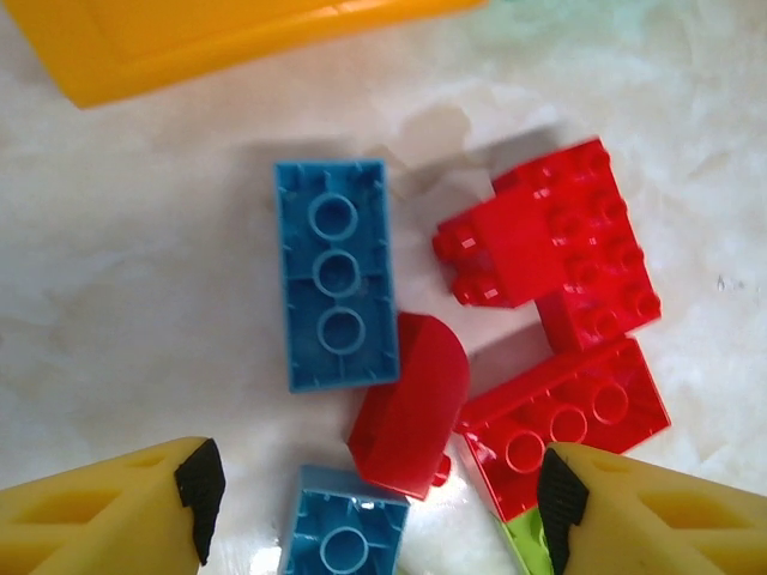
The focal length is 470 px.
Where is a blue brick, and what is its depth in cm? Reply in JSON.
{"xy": [333, 273], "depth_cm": 13.5}
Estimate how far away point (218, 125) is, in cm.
14.8
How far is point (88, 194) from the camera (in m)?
0.141
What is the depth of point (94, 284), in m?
0.141
